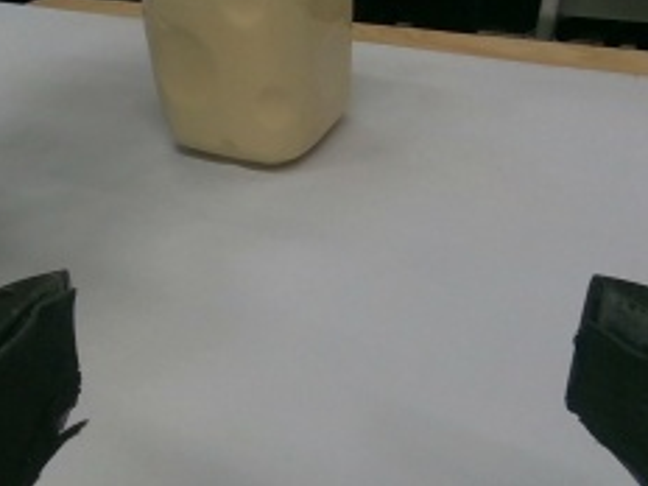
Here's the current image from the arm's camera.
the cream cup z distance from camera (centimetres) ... 25.9
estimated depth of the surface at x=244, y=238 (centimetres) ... 25.7
